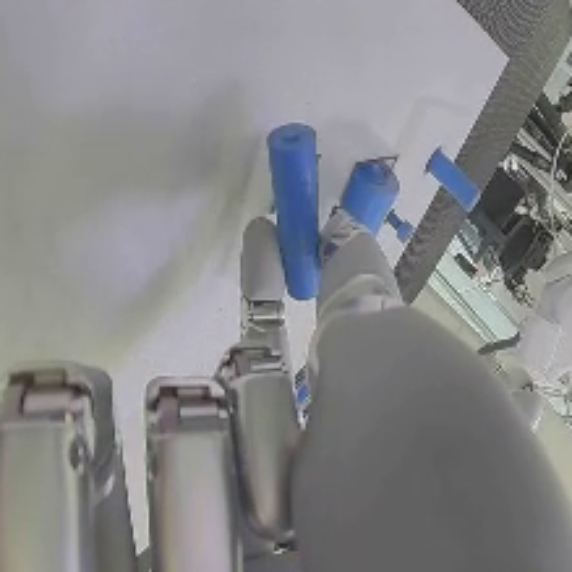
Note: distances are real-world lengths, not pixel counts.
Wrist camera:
distance from pixel (100, 118) to pixel (207, 186): 44 mm
far object pixel (100, 118) vs pixel (233, 171): Pixel (233, 171)
camera range to pixel (215, 139): 106 mm
